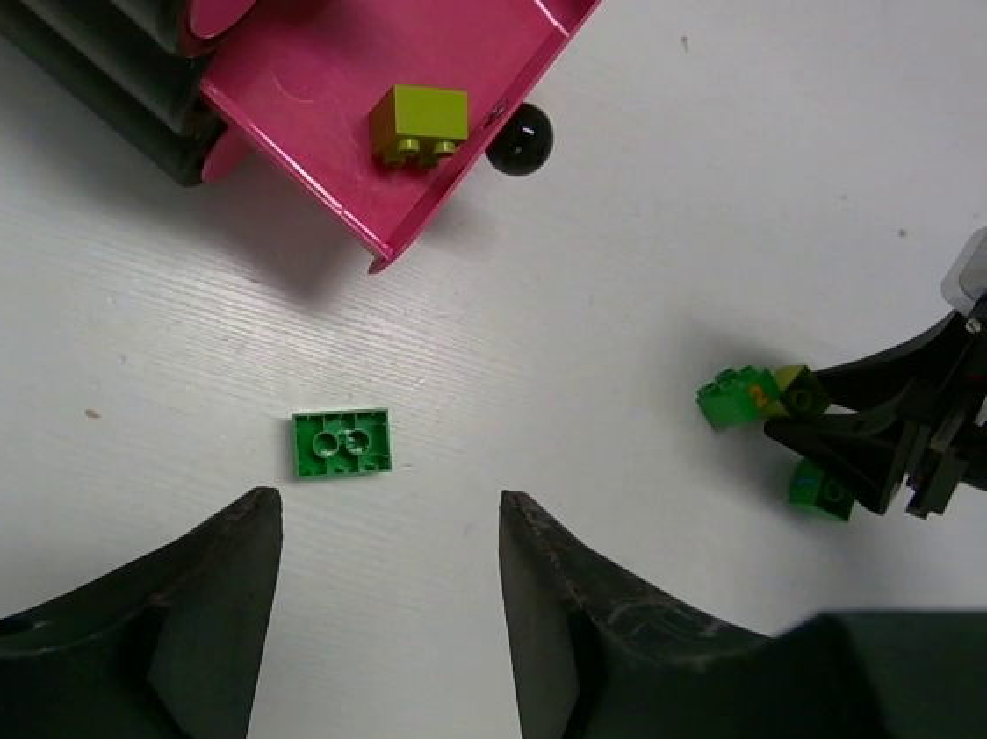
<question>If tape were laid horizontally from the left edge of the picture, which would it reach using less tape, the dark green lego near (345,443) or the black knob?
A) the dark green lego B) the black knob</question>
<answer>A</answer>
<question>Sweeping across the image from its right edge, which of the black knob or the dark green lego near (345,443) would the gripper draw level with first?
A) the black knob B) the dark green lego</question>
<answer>A</answer>
